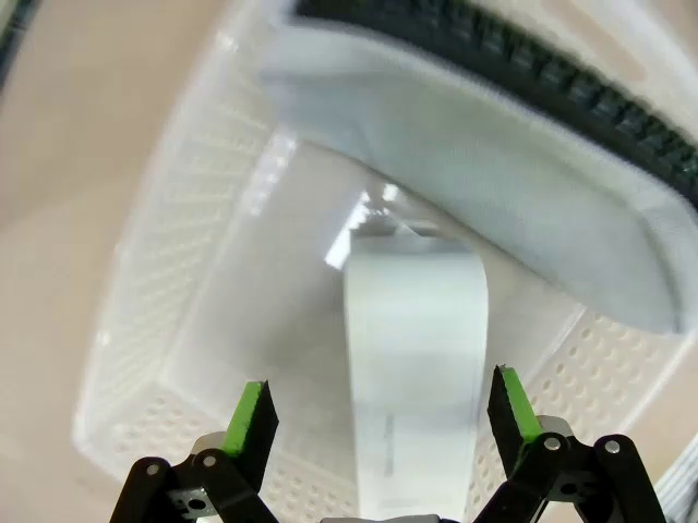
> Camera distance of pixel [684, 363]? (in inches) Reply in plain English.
Close to 7.9 in.
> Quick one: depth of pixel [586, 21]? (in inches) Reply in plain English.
Its depth is about 6.2 in.
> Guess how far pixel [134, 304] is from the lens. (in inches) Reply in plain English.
It's about 5.8 in away.
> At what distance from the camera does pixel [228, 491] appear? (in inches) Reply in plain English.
Approximately 3.2 in.
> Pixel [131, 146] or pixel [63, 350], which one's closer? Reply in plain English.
Looks like pixel [131, 146].
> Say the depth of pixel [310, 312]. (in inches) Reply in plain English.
Estimated at 8.0 in.
